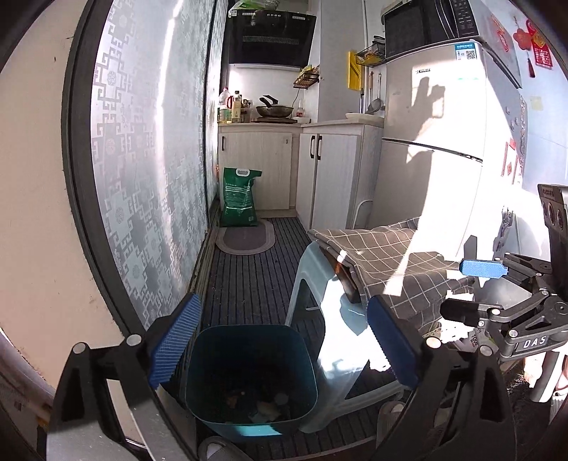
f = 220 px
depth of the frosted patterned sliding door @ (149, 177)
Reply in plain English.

Roughly 41.6 centimetres from the viewpoint.

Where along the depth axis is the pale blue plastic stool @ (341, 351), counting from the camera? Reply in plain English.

Looks like 30.0 centimetres.

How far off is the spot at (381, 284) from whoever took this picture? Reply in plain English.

I'd say 28.4 centimetres.

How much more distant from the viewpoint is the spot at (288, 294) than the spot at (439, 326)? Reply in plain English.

About 64.9 centimetres.

